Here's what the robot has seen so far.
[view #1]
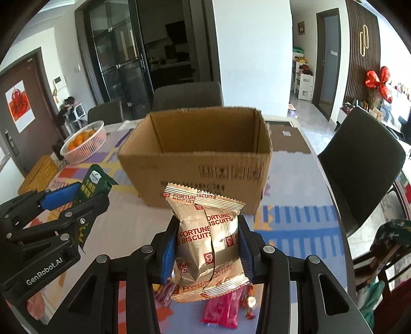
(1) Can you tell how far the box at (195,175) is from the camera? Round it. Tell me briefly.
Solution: 0.2 meters, roughly.
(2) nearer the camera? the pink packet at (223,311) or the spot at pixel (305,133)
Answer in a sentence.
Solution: The pink packet at (223,311) is closer to the camera.
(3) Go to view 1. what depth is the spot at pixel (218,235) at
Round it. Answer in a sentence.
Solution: I'd estimate 0.1 meters.
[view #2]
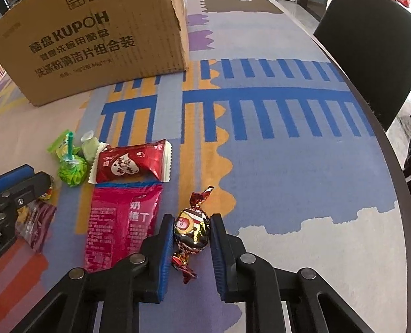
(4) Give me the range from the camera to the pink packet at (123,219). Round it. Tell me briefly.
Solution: Approximately 0.1 meters.
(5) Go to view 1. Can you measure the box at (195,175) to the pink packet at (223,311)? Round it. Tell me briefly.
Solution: Best guess: 0.2 meters.
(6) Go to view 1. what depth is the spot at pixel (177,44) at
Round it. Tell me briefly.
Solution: 2.5 meters or so.
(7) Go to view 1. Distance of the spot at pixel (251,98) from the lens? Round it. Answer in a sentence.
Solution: The depth is 1.2 meters.
